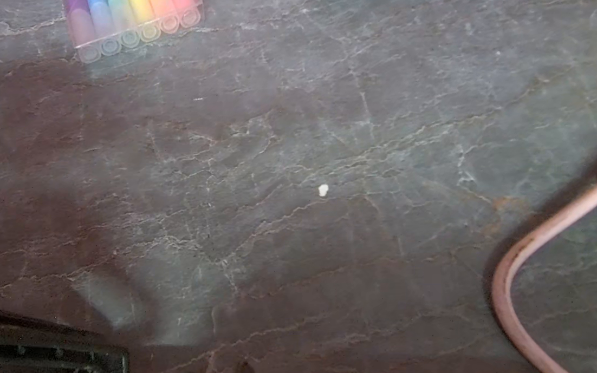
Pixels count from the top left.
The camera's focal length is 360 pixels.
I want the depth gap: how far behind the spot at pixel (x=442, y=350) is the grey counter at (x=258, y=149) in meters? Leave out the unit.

0.032

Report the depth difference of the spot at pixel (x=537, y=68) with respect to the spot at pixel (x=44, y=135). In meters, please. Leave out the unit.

0.066

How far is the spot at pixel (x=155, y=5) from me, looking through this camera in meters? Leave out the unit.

0.245

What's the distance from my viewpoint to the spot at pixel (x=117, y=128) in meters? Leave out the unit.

0.219

